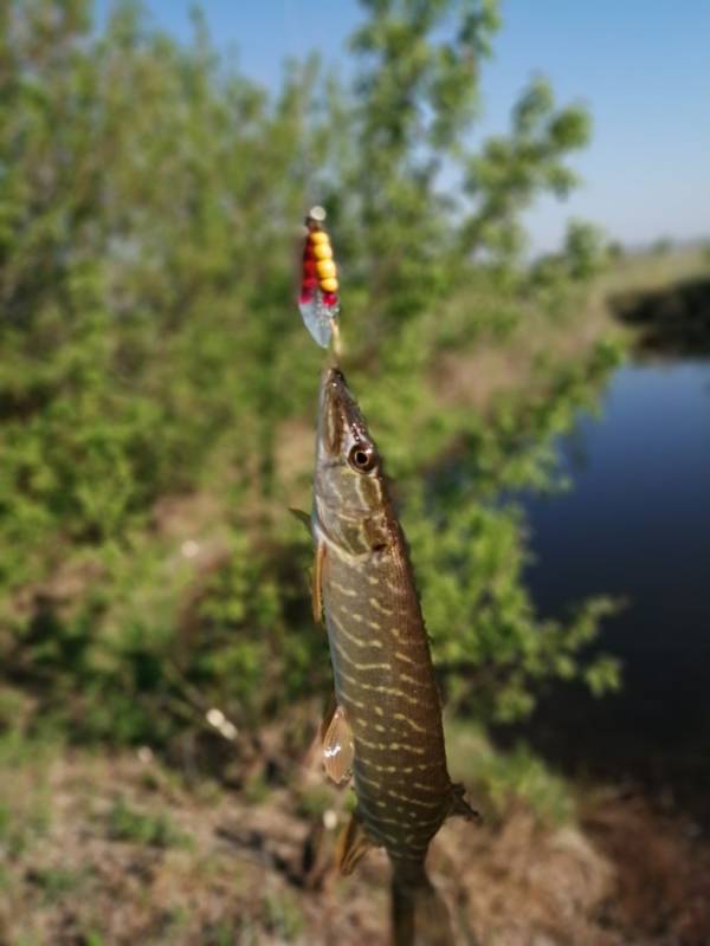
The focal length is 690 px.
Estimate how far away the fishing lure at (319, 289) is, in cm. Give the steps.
Edge pixels: (317, 205), (320, 347)
Real size: about 4.8 cm
Apparent size = sqrt((320 - 317)^2 + (347 - 205)^2) = 142 px
Distance = focal length * real size / apparent size = 690 * 4.8 / 142 = 23.3 cm
